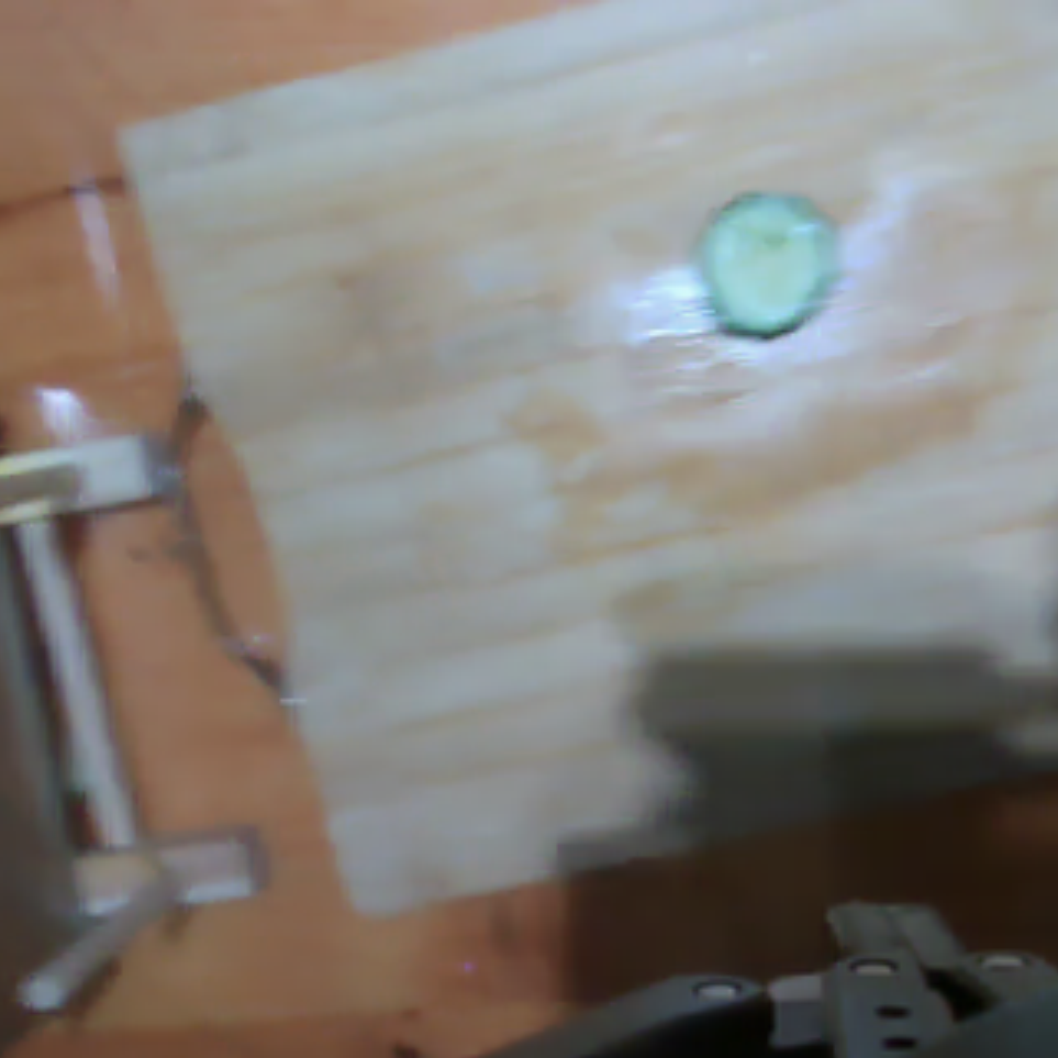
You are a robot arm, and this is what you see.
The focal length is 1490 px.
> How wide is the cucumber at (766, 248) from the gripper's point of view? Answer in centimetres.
3.7 centimetres.
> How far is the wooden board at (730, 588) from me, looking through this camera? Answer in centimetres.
43.7 centimetres.
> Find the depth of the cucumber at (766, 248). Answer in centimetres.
40.9 centimetres.
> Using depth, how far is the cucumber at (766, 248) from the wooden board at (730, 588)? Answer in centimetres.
9.8 centimetres.
